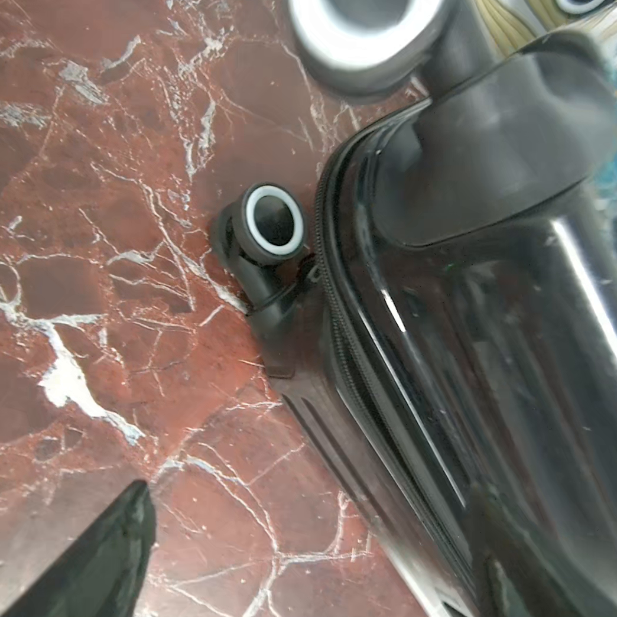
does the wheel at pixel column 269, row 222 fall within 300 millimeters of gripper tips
Yes.
